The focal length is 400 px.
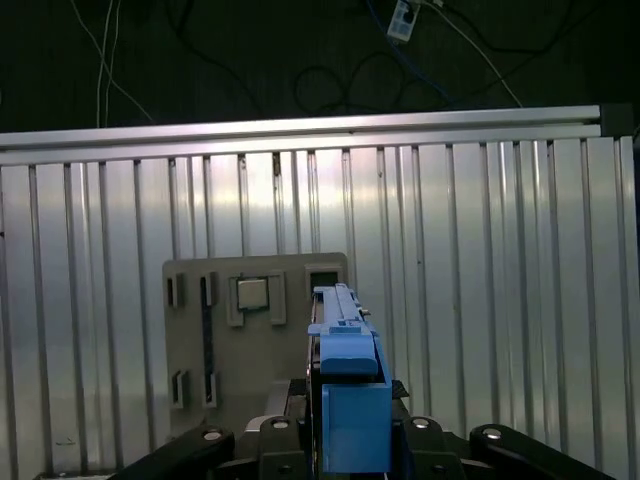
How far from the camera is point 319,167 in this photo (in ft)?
1.50

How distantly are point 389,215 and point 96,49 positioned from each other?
4.270 ft

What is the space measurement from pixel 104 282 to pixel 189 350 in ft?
0.41

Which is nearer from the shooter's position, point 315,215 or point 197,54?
point 315,215

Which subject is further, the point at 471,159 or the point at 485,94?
the point at 485,94

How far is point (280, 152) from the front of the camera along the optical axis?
1.495 ft

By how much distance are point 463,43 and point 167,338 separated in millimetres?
1319

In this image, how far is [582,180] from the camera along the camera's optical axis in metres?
0.47

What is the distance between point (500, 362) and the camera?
46.0cm

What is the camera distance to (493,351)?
1.516ft

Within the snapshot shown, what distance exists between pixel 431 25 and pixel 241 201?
1166 mm

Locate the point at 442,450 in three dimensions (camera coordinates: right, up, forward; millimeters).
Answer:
(31, -52, 99)

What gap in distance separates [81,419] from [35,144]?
31.9 cm

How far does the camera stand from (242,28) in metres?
1.28

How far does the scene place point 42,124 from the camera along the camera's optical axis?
1284 mm

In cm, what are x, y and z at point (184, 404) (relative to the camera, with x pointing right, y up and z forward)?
(-14.4, -17.2, 42.5)

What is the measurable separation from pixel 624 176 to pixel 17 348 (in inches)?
28.87

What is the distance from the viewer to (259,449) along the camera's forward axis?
101 mm

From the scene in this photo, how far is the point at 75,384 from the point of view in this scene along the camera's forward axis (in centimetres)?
45.1

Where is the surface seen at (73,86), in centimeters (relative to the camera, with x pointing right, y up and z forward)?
(-79.9, 51.7, 128.4)

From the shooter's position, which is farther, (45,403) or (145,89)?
(145,89)
